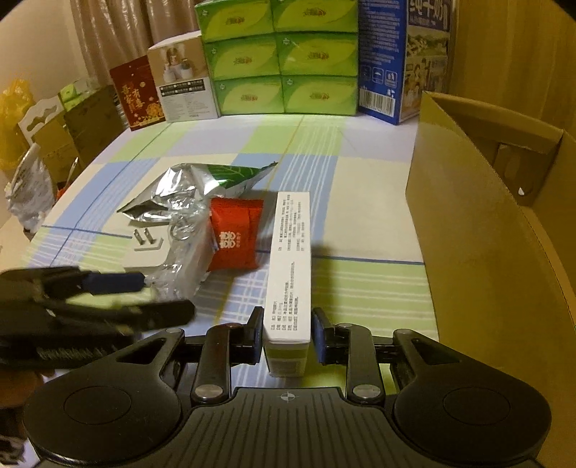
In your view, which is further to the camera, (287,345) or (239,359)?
(287,345)

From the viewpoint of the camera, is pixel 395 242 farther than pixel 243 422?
Yes

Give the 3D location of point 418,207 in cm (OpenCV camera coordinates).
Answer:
(13.1, -4.2, 24.4)

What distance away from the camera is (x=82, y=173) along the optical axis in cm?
42.7

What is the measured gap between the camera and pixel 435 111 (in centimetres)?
17.5

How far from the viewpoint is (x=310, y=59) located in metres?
0.368

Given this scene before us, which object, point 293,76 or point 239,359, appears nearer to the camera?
point 239,359

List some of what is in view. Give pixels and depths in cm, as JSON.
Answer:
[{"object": "medicine box", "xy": [290, 266], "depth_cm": 14.2}]

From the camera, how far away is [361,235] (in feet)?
0.863

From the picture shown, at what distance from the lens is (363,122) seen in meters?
0.423

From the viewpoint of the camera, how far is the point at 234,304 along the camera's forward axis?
22.7 centimetres

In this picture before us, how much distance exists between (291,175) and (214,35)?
309 millimetres

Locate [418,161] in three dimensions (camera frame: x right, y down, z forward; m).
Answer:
(0.130, -0.087, 0.233)

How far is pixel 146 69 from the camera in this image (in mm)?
409

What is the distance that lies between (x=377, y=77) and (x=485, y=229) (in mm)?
383

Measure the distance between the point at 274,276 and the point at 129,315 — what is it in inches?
3.33

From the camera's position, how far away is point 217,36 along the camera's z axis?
349 millimetres

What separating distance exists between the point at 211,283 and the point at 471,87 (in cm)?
66.1
